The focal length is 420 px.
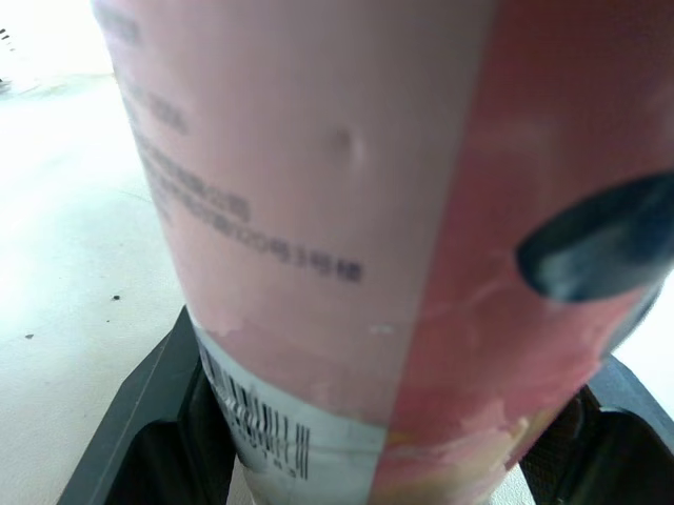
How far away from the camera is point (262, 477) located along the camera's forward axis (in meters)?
0.067

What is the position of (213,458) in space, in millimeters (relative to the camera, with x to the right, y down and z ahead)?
(-20, 33, 66)

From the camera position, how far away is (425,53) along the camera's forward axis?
0.116 feet

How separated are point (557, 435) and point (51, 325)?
142 mm

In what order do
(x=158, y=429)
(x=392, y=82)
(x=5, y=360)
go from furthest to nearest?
(x=5, y=360)
(x=158, y=429)
(x=392, y=82)

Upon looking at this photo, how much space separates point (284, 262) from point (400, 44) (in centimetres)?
2.5

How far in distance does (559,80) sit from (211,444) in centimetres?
6.8

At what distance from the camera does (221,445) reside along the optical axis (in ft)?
0.227

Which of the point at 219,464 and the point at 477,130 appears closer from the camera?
the point at 477,130

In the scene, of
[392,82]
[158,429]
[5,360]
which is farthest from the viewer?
[5,360]

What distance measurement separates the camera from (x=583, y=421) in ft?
0.201

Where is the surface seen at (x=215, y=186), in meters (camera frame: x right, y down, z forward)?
(-0.014, -0.007, 0.046)

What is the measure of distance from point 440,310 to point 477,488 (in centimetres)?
3.8

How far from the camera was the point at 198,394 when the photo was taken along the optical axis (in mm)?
61

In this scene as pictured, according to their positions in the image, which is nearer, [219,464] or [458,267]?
[458,267]

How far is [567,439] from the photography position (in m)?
0.064

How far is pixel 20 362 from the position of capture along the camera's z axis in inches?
4.69

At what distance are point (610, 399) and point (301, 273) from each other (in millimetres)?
50

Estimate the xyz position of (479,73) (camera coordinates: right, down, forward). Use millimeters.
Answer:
(12, -16, 36)

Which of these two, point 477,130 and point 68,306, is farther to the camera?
point 68,306

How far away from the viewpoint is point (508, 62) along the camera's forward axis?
36 millimetres

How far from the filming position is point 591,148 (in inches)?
1.60
